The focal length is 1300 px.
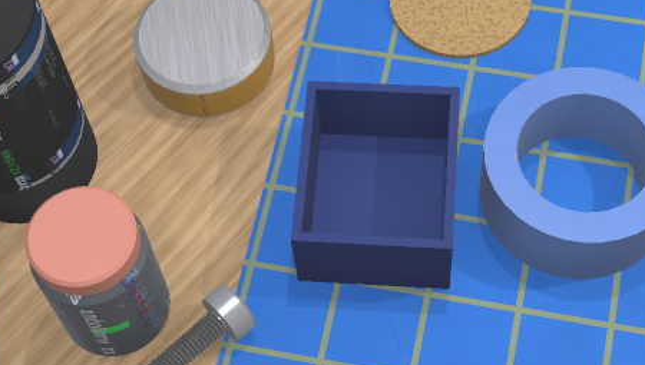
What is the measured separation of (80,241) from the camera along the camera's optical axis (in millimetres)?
663

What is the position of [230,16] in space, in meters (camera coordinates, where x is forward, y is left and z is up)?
(0.804, 0.057, 0.102)

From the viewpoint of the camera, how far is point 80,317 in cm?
68.3

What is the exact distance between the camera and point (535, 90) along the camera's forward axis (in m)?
0.749

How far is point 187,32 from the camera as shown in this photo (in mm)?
800

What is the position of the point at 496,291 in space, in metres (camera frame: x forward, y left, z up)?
(0.743, -0.100, -0.062)

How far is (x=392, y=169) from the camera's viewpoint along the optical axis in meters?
0.781

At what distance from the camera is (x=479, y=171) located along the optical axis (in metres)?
0.781

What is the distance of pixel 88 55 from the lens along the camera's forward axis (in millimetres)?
839

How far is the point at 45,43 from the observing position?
2.254 feet

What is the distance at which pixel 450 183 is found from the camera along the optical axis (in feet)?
2.352
